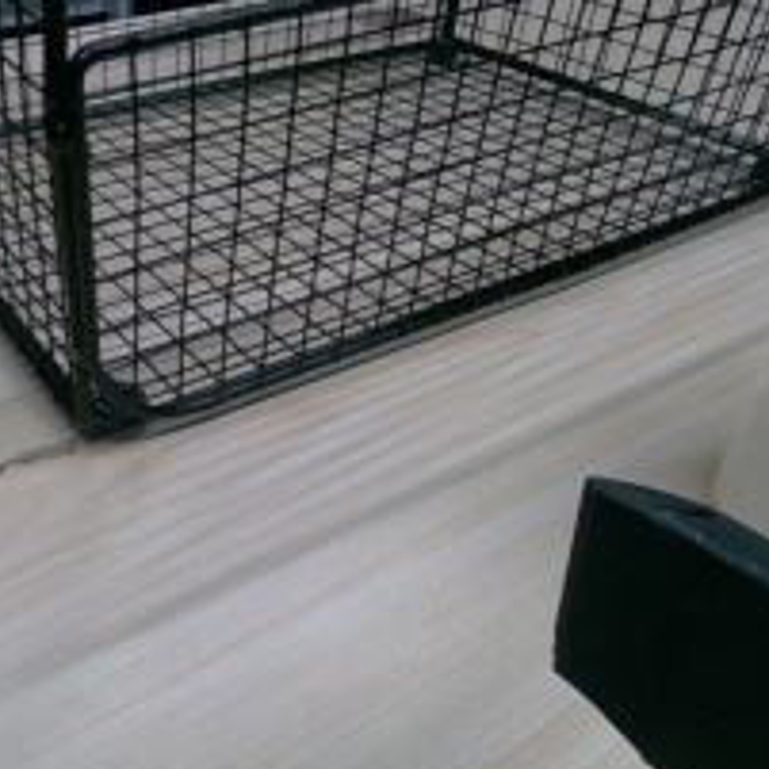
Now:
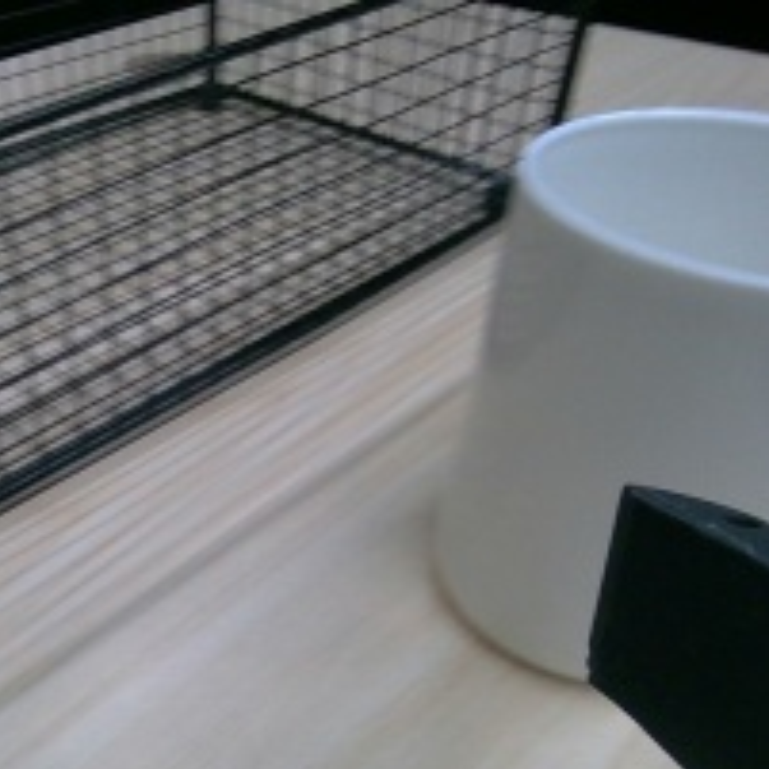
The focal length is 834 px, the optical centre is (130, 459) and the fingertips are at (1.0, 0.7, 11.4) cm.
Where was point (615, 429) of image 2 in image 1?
out of view
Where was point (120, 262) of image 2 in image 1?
[363, 190]
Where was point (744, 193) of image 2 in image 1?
out of view
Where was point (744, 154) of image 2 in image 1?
out of view
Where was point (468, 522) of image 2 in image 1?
[763, 480]
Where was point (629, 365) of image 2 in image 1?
out of view
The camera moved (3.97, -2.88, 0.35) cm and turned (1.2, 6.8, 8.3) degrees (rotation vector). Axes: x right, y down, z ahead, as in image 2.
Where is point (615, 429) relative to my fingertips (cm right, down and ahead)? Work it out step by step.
Match in image 1: out of view, so can't triangulate
Depth by eye ≈ 13.7 cm
Right of the camera = (x - centre x) · depth / focal length = (615 - 130) · 13.7 / 834 = 8.0 cm
Down from the camera = (y - centre y) · depth / focal length = (429 - 459) · 13.7 / 834 = -0.5 cm
Offset = (right, down, depth) - fingertips = (8.0, -0.5, 13.7) - (1.0, 0.7, 11.4) = (7.0, -1.2, 2.3) cm
Between the fingers? no
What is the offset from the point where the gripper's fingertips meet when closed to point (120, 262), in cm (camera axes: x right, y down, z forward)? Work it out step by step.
Match in image 1: (363, 190)
Lens distortion: small
Without the rotation = (363, 190) rotated by (-1.2, -6.8, -8.3) degrees = (220, 192)
Disparity in x = 220 - 120 = 100 px
Pixels from centre = 220 - 130 = 90 px
Depth = (focal length · move right - pixels from centre · move ahead) / disparity = (834 · 3.97 - 90 · 0.35) / 100 = (3310.98 - 31.5) / 100 = 3279.48 / 100 = 32.8 cm
Right of the camera = (x - centre x) · depth / focal length = (120 - 130) · 32.8 / 834 = -0.4 cm
Down from the camera = (y - centre y) · depth / focal length = (262 - 459) · 32.8 / 834 = -7.7 cm
Offset = (right, down, depth) - fingertips = (-0.4, -7.7, 32.8) - (1.0, 0.7, 11.4) = (-1.4, -8.4, 21.4) cm
Between the fingers? no
